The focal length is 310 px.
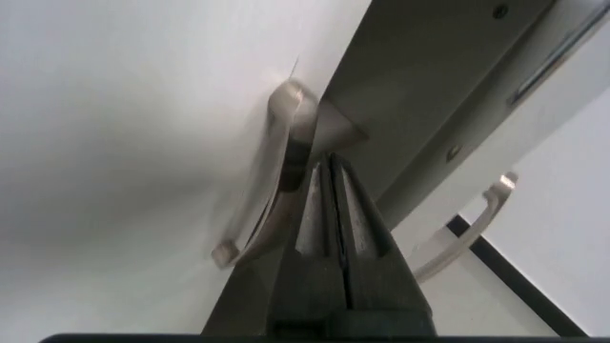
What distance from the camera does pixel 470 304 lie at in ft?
3.18

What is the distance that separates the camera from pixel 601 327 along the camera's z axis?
0.91 m

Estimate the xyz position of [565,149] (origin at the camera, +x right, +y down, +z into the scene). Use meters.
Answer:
(0.717, -0.064, 0.836)

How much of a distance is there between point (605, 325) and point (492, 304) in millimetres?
292

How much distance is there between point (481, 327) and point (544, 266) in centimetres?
28.0

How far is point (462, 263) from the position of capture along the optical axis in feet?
3.47

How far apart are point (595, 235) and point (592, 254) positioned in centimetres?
6.1

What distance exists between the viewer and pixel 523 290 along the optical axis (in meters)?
1.02

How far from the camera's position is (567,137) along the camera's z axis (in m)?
0.82

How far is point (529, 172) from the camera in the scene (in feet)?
2.98

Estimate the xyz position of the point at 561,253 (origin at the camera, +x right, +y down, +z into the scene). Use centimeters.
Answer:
(77.8, 24.5, 91.8)

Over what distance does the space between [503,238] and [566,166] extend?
29.6 cm

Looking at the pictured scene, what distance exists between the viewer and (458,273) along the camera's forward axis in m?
1.03

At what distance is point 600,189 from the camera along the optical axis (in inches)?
32.05

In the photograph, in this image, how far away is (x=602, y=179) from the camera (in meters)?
0.81

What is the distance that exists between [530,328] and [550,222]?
370mm

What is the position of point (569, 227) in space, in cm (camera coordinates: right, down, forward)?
(77.2, 15.9, 88.5)
